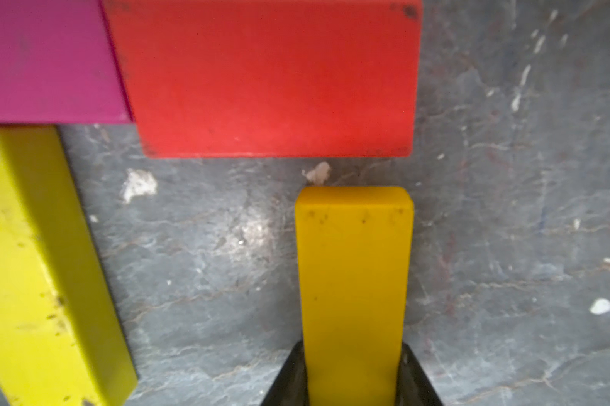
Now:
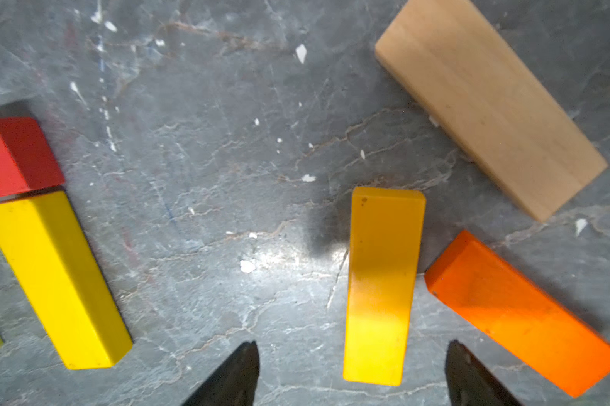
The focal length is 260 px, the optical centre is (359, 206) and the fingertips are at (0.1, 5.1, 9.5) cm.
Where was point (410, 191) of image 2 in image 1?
out of view
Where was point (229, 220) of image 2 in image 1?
out of view
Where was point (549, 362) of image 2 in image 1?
out of view
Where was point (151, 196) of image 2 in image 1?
[529, 192]
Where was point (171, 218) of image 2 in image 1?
[540, 229]
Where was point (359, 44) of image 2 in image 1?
out of view
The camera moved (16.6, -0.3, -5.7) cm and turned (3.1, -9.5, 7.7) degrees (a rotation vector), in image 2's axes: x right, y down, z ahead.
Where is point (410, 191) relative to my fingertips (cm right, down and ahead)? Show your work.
Match in image 1: out of view, so can't triangulate
Depth ≈ 10.8 cm
Right of the camera = (x - centre x) × depth / focal length = (410 - 359) × 10.8 / 260 = 2.1 cm
Down from the camera = (y - centre y) × depth / focal length = (191 - 206) × 10.8 / 260 = -0.6 cm
Offset = (right, down, depth) - fingertips = (2.1, -0.6, 10.8) - (0.1, 5.1, 9.5) = (2.0, -5.7, 1.3) cm
Between the fingers? no
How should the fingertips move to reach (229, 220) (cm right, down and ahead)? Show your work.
Match in image 1: out of view, so can't triangulate
Depth ≈ 12.8 cm
Right of the camera = (x - centre x) × depth / focal length = (229 - 359) × 12.8 / 260 = -6.4 cm
Down from the camera = (y - centre y) × depth / focal length = (220 - 206) × 12.8 / 260 = 0.7 cm
Offset = (right, down, depth) - fingertips = (-6.4, 0.7, 12.8) - (0.1, 5.1, 9.5) = (-6.5, -4.4, 3.3) cm
Between the fingers? no
